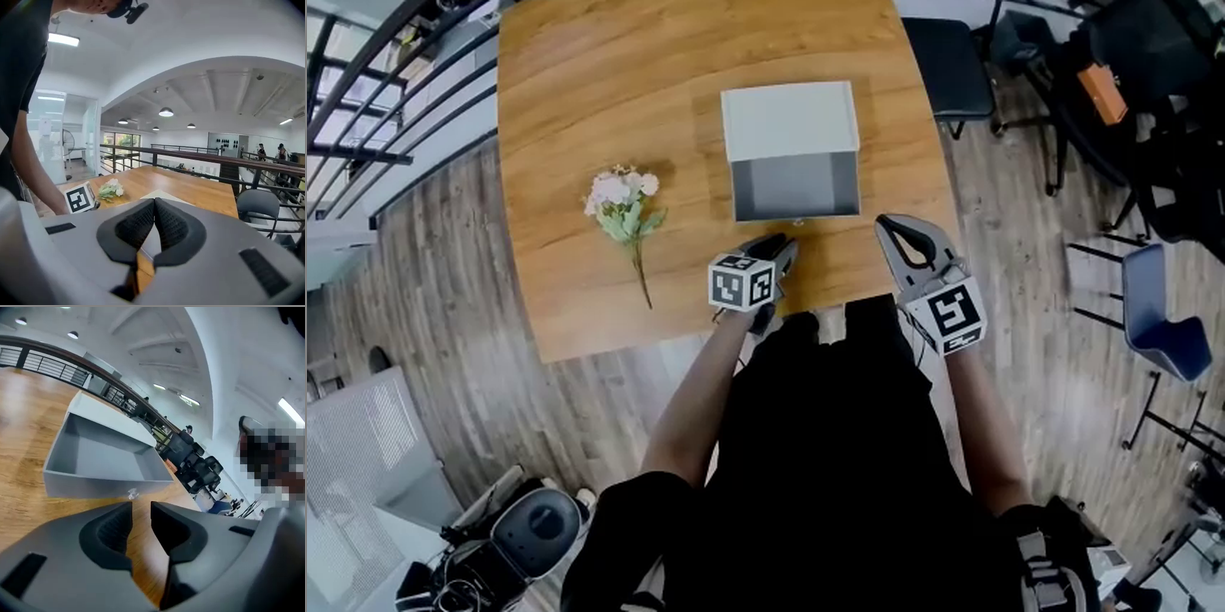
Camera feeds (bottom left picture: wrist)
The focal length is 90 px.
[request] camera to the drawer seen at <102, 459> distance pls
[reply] 0.19 meters
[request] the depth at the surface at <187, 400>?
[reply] 4.79 meters
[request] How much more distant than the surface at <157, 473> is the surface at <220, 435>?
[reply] 4.40 meters
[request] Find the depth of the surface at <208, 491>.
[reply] 4.69 meters
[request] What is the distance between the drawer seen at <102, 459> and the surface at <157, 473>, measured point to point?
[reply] 0.16 meters
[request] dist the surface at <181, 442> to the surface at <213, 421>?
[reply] 2.21 meters
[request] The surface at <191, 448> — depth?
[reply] 1.86 meters
